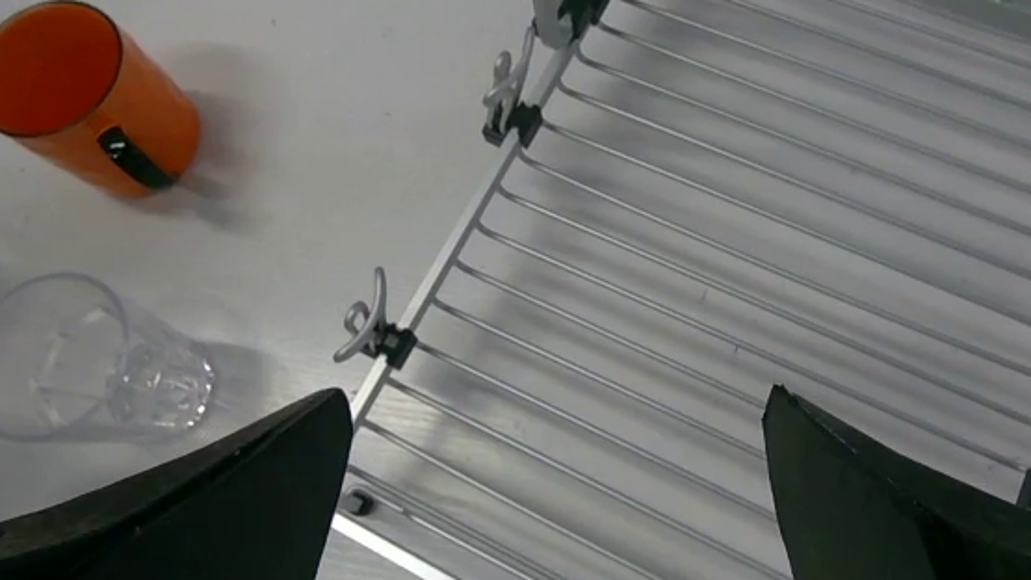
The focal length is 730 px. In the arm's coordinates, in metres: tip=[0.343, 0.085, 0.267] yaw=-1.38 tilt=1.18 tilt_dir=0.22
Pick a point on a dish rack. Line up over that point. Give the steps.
Dish rack: at (814, 158)
Spot straight below the gripper: (617, 495)
Error right in the picture ≈ 0.122 m
Error up in the picture ≈ 0.196 m
Picture right, in the arm's axes = (cos(yaw), sin(yaw)) = (cos(-1.38), sin(-1.38)) = (0.190, -0.982)
Picture up, in the arm's axes = (-sin(yaw), cos(yaw)) = (0.982, 0.190)
Move = error right * picture right + error up * picture up = 0.122 * (0.190, -0.982) + 0.196 * (0.982, 0.190) = (0.216, -0.083) m
Goal = tip + move = (0.343, 0.085) + (0.216, -0.083) = (0.559, 0.002) m
Distance to move = sqrt(0.216^2 + (-0.083)^2) = 0.231 m
Already lined up (within 0.02 m)? 0.231 >= 0.02, so no
